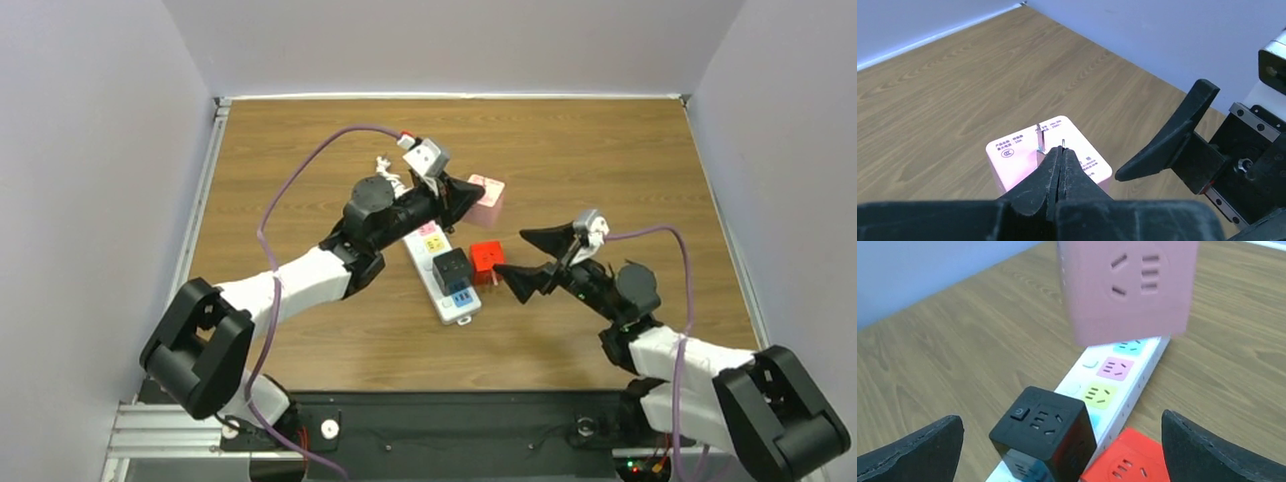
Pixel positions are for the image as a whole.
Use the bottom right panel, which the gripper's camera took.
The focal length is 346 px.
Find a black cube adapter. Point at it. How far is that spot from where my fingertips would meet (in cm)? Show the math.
Where the fingertips would meet: pixel (1060, 421), depth ~ 14.9 cm
Black cube adapter: pixel (1045, 440), depth ~ 24.8 cm
Ahead = object depth - fingertip depth = 24.8 - 14.9 = 9.9 cm
Right of the fingertips ~ -1.4 cm
Down from the fingertips ~ 2.7 cm
Straight-line distance = sqrt(ahead**2 + right**2 + down**2) = sqrt(9.9**2 + (-1.4)**2 + 2.7**2) = 10.4 cm
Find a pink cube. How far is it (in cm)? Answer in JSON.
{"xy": [1127, 266], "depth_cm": 15.0}
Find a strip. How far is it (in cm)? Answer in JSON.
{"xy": [1127, 368], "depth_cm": 37.0}
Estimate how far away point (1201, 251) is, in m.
0.593
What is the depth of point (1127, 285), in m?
0.154
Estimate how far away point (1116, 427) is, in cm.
33.3
